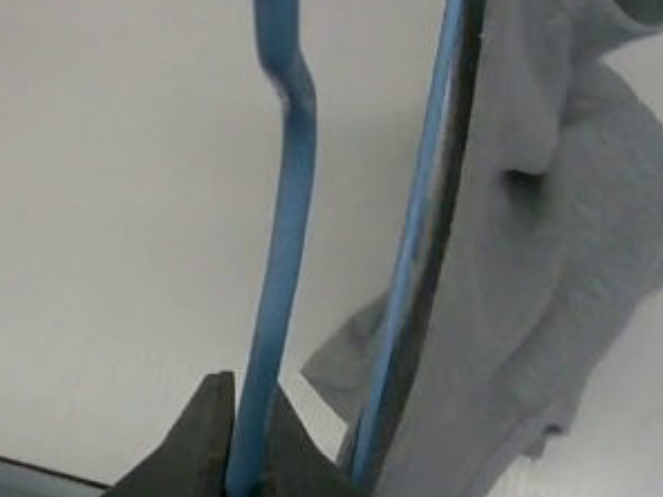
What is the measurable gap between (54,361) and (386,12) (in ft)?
1.005

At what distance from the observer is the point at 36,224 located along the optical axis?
54.6cm

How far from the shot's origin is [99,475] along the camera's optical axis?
19.43 inches

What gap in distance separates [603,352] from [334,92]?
8.86 inches

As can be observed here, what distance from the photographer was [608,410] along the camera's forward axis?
48.9 cm

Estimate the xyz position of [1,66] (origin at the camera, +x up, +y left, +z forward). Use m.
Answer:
(0.126, 0.227, 0.586)

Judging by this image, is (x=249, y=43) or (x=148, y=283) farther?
(x=249, y=43)

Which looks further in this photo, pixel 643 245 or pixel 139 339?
pixel 139 339

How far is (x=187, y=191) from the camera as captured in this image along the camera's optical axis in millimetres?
547

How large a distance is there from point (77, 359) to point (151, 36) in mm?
223

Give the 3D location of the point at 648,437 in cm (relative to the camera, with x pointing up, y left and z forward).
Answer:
(-10.2, -17.0, 48.4)

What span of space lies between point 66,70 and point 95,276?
0.491ft

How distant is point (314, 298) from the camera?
51.9 centimetres

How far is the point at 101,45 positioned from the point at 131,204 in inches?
4.72

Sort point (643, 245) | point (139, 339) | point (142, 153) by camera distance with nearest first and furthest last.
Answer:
point (643, 245)
point (139, 339)
point (142, 153)

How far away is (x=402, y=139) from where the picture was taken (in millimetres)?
548

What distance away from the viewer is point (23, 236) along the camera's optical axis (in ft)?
1.788

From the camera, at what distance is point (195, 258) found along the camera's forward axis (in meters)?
0.532

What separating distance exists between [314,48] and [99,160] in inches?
6.18

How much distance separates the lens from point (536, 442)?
48.3cm

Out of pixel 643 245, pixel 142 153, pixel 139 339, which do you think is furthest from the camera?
pixel 142 153

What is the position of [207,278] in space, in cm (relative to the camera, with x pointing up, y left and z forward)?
(-1.9, 7.6, 52.8)
